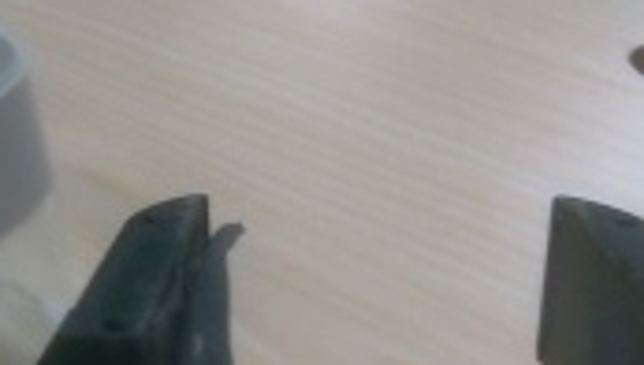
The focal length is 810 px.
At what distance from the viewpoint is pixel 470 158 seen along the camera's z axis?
0.353 metres

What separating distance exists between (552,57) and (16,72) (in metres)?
0.310

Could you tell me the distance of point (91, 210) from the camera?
315 mm

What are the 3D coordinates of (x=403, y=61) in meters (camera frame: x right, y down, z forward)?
(0.042, -0.062, 0.420)

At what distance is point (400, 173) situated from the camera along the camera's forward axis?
341mm

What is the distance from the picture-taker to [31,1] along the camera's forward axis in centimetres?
46.1

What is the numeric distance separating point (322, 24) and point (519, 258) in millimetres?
203

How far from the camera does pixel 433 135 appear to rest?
1.195ft

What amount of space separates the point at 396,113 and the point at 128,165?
12.5cm

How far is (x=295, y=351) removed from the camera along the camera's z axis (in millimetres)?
261

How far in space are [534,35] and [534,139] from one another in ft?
0.347

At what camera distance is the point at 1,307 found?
0.895ft

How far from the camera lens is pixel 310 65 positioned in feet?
1.354

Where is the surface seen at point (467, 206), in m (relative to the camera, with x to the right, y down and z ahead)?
(0.058, 0.010, 0.324)

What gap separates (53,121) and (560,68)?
0.251m

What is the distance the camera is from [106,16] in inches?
17.73

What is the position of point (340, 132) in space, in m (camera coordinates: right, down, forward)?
(0.008, -0.022, 0.365)

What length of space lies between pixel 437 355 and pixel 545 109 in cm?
16.9
